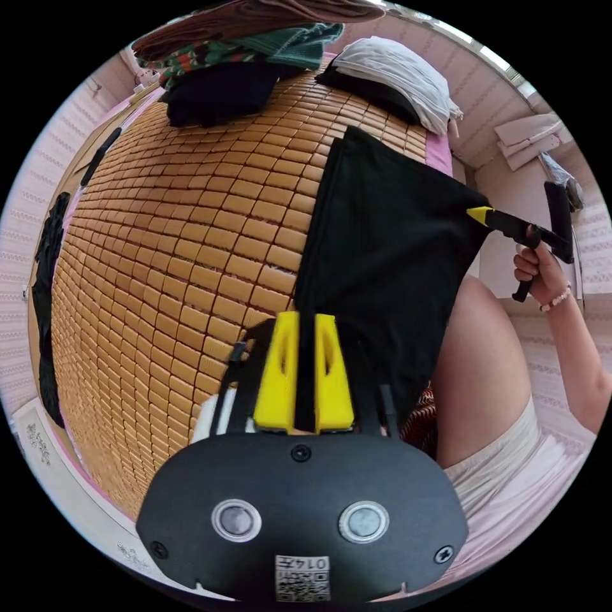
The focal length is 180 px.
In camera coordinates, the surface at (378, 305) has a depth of 19.8 centimeters.
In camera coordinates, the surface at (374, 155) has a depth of 19.5 centimeters.
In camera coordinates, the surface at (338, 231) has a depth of 19.7 centimeters.
